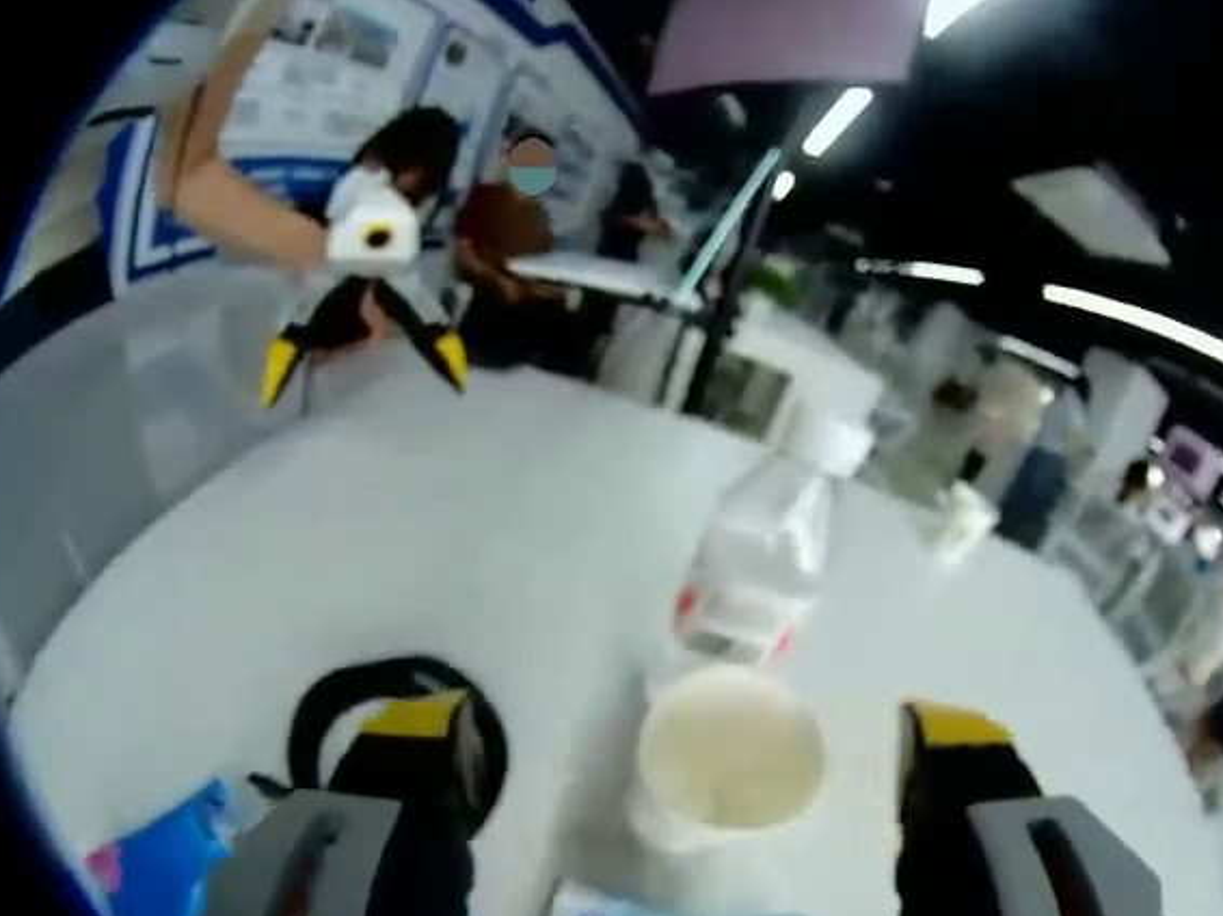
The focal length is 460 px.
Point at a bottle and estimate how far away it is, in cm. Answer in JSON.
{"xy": [750, 590], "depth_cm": 17.4}
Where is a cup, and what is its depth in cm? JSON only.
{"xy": [731, 748], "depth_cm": 14.8}
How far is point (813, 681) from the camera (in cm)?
28.5
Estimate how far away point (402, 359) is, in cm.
50.6
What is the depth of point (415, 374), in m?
0.480
